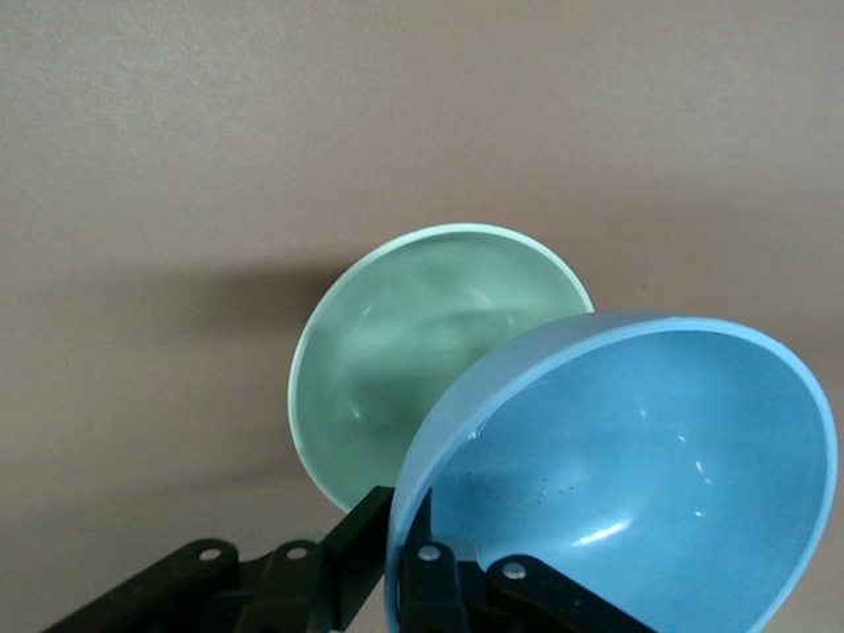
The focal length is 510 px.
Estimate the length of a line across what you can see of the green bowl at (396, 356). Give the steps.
Actual span ≈ 12.5 cm
Edges: (294, 443), (529, 238)
Span in the image = √((529 − 294)² + (443 − 238)²) = 312 px
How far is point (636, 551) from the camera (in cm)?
17.3
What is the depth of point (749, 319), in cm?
32.3
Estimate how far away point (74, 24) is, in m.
0.18
